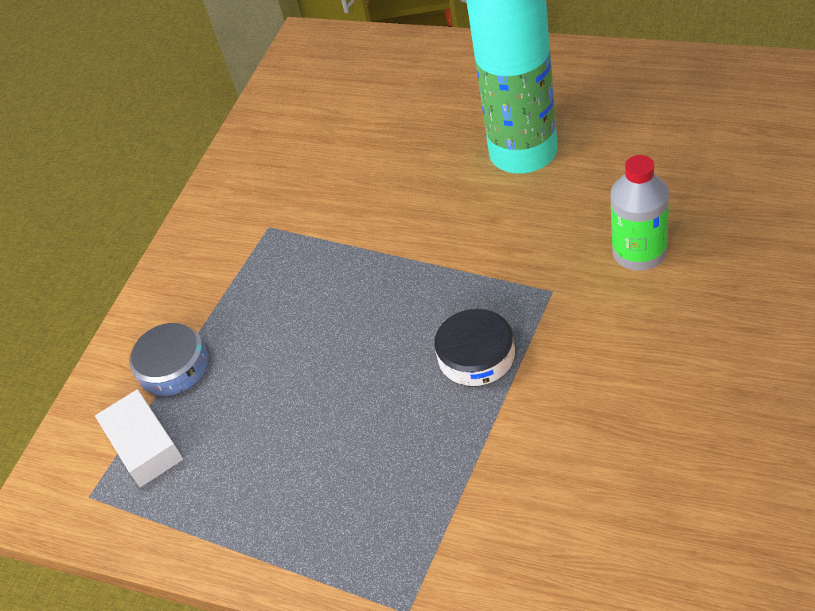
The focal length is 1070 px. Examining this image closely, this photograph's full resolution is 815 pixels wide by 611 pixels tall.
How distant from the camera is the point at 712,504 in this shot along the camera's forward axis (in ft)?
3.35

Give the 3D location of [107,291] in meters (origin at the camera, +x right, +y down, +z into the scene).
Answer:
(-0.730, -0.034, 2.613)

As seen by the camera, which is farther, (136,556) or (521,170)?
(521,170)

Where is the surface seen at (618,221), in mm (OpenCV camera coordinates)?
(231, -92, 1173)

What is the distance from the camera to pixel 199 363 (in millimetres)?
1208

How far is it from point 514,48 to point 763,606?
63.8 centimetres

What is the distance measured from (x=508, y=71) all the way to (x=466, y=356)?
1.106 feet

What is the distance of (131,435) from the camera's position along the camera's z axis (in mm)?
1147

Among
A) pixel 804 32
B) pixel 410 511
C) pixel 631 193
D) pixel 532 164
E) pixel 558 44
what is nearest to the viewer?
pixel 410 511

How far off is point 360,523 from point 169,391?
28.3 centimetres

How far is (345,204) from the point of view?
1.36 metres

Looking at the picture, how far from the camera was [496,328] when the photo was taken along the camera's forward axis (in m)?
1.15

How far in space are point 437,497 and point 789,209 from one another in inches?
21.09

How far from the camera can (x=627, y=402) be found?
1.11m

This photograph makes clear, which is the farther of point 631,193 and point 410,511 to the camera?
point 631,193

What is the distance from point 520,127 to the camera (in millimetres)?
1288

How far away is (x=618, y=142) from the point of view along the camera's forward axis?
135.3 centimetres
